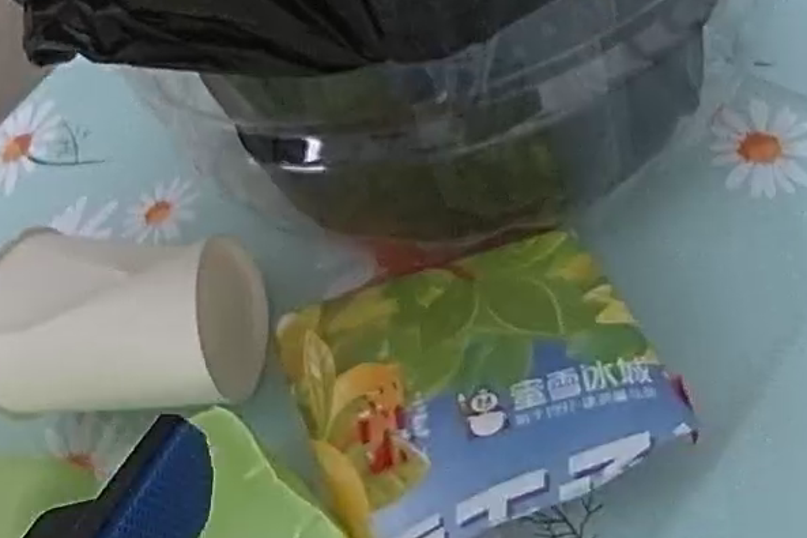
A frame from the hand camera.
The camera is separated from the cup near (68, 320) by 0.23 metres.
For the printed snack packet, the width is 0.09 metres.
